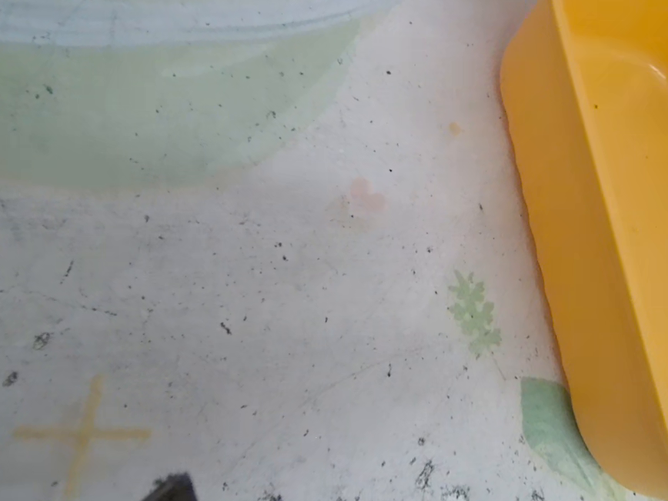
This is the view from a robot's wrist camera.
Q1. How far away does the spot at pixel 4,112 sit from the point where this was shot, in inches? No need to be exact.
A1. Looks like 8 inches.

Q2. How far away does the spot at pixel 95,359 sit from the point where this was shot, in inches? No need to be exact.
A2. Looks like 7 inches.

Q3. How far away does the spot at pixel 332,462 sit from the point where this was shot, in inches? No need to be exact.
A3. Looks like 8 inches.

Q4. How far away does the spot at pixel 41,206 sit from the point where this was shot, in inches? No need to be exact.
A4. Looks like 8 inches.

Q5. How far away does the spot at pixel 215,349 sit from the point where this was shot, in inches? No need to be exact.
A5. Looks like 8 inches.

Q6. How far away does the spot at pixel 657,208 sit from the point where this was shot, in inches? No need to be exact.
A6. Looks like 11 inches.

